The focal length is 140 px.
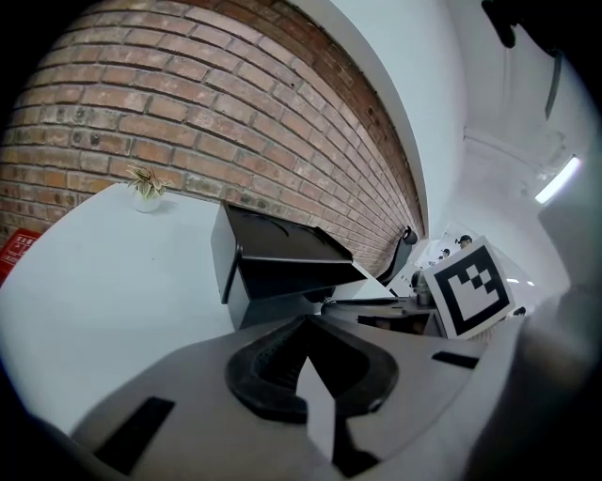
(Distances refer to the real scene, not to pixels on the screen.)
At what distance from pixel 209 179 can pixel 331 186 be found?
473 mm

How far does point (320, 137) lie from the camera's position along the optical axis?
44.2 centimetres

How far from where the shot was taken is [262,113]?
314 millimetres

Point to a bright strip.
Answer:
(559,179)

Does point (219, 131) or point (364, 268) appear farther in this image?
point (364, 268)

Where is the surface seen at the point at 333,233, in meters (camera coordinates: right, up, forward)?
(0.173, 0.052, 0.783)

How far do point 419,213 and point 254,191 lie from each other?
205.6cm

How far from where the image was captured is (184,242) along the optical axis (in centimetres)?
19.7

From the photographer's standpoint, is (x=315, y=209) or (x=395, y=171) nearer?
(x=315, y=209)

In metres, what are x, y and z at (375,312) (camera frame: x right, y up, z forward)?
(0.071, -0.068, 0.122)

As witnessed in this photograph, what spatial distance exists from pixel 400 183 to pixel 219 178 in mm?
1134

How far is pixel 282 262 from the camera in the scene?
0.169 meters

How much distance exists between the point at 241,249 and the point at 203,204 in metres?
0.333

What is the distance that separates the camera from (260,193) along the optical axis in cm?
45.2

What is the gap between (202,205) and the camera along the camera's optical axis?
34.2cm

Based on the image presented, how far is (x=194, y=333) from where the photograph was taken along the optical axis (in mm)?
106

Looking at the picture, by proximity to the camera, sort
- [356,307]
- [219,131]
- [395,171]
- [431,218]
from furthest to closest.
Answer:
1. [431,218]
2. [395,171]
3. [219,131]
4. [356,307]

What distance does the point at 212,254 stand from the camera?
0.210 meters
